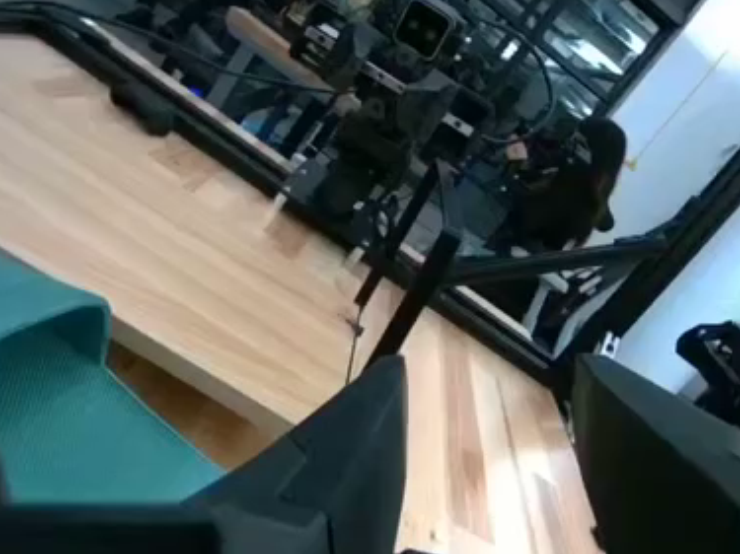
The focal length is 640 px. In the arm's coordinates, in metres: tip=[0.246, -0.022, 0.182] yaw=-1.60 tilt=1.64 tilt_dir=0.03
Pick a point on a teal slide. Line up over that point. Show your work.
Teal slide: at (0, 332)
Going straight down, the gripper lands: below the picture
Error right in the picture ≈ -0.111 m
Error up in the picture ≈ 0.110 m
Picture right, in the arm's axes = (cos(yaw), sin(yaw)) = (cos(-1.60), sin(-1.60)) = (-0.029, -1.000)
Picture up, in the arm's axes = (-sin(yaw), cos(yaw)) = (1.000, -0.029)
Move = error right × picture right + error up × picture up = -0.111 × (-0.029, -1.000) + 0.110 × (1.000, -0.029) = (0.113, 0.108) m
Goal = tip + move = (0.246, -0.022) + (0.113, 0.108) = (0.359, 0.086) m
Distance to move = √(0.113² + 0.108²) = 0.156 m
Lined up already (within 0.02 m)? 0.156 ≥ 0.02, so no
